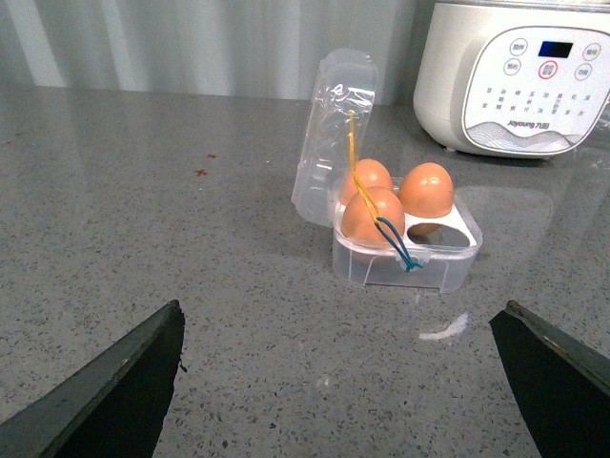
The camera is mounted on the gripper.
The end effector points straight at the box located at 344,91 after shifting 0.5 inches to the right and 1.4 inches up.
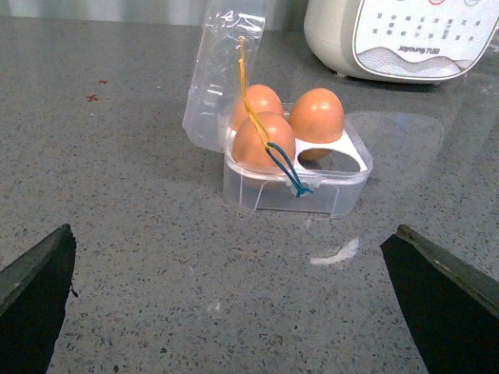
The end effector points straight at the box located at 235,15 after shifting 0.5 inches to the right and 1.4 inches up.
